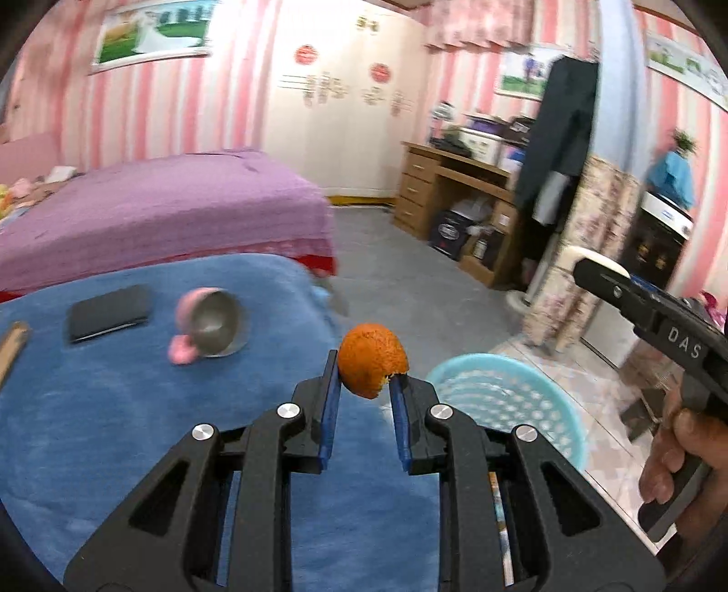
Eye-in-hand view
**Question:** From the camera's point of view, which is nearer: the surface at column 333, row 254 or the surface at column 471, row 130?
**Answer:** surface at column 333, row 254

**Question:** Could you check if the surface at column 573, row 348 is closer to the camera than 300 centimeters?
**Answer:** yes

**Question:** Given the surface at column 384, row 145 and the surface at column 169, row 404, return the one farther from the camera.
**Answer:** surface at column 384, row 145

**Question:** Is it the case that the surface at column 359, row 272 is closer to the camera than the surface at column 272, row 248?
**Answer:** no

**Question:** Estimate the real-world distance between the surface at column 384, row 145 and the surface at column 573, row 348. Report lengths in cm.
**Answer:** 239

